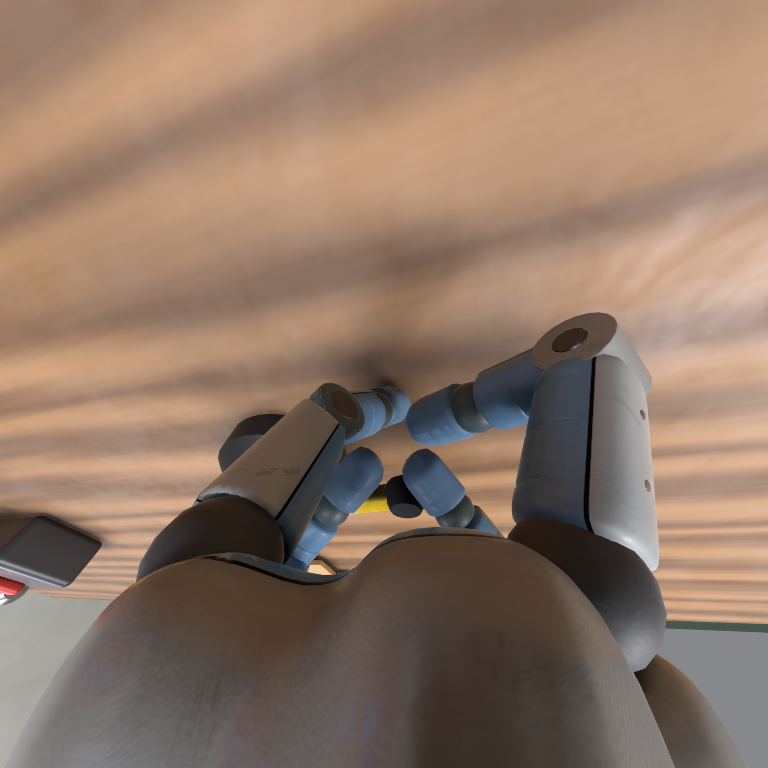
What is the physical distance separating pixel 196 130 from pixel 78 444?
0.276m

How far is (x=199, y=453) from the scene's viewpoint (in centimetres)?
22.2

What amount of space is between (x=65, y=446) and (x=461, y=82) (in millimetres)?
366

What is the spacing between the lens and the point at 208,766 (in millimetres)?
25

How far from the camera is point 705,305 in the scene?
0.379 feet

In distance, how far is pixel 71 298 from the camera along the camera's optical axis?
5.56 inches

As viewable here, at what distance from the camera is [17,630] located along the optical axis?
209.2 centimetres

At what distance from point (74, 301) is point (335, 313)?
13.9 centimetres

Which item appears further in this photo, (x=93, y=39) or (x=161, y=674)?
(x=93, y=39)

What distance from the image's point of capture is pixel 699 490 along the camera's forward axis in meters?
0.194

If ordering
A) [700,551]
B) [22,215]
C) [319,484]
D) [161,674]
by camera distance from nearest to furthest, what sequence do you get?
[161,674] < [319,484] < [22,215] < [700,551]

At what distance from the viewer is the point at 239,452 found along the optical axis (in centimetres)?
16.9

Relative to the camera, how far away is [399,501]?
5.32 inches

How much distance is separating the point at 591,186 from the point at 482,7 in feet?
0.197

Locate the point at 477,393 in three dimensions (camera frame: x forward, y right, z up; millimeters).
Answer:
(89, 31, -3)

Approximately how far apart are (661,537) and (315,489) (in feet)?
1.102

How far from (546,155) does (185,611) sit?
14.2 centimetres

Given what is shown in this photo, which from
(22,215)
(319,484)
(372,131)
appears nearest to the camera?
(319,484)

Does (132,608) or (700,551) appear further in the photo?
(700,551)

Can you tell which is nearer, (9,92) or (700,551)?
(9,92)

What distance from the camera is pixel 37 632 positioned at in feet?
7.151

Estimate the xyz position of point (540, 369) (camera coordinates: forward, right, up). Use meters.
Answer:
(0.074, 0.043, 0.004)

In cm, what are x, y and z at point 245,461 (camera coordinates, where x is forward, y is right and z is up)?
(6.0, -3.1, -1.7)
